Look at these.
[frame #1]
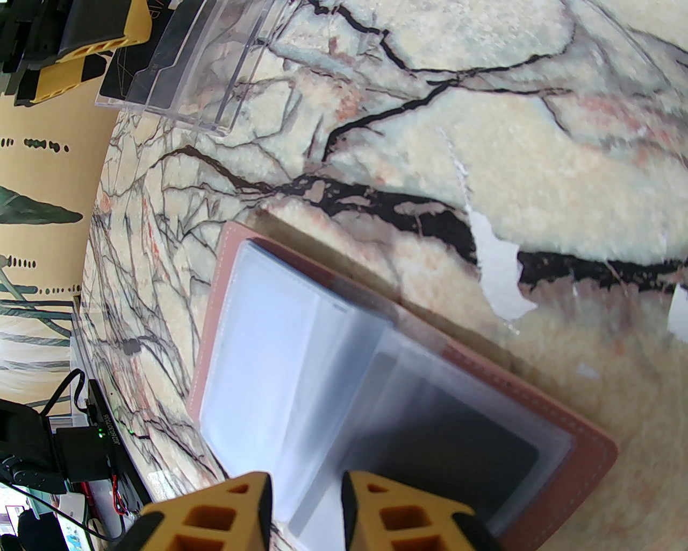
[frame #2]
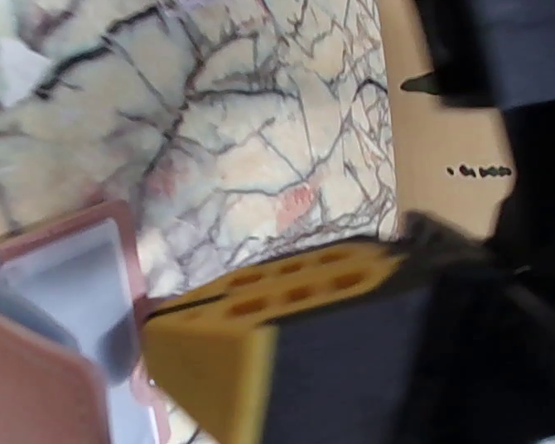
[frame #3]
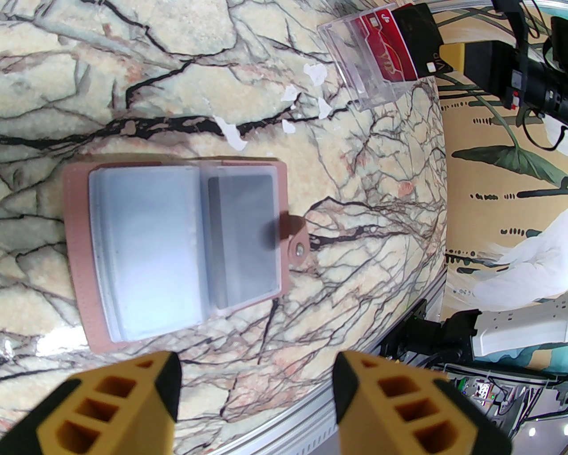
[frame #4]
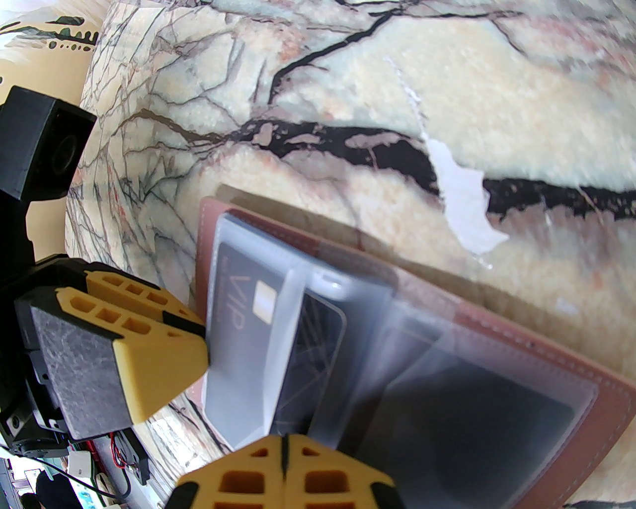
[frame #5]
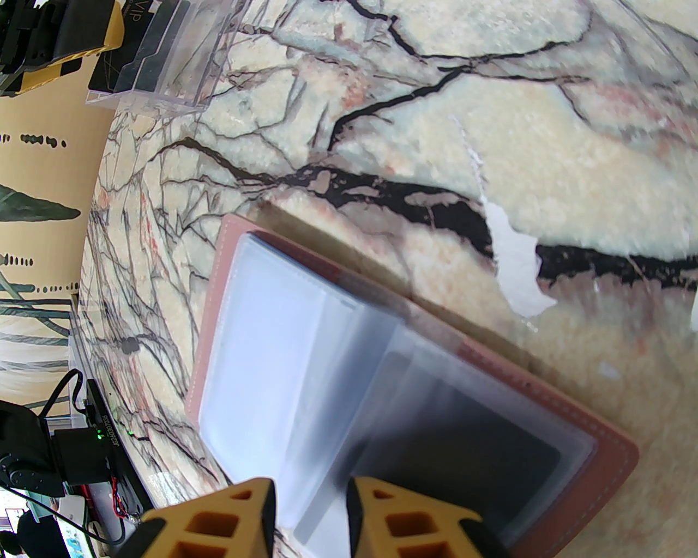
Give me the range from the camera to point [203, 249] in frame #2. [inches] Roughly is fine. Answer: 10 inches
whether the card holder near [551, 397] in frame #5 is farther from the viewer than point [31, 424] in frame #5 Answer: no
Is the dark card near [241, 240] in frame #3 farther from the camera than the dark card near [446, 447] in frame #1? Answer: yes
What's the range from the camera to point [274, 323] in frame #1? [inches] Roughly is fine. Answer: 5 inches
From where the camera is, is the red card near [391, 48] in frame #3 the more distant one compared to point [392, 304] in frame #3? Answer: no
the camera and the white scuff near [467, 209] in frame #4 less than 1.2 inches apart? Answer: no
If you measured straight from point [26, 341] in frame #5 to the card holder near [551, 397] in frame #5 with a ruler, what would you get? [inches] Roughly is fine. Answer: 27 inches
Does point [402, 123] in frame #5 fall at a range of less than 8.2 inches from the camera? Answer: yes
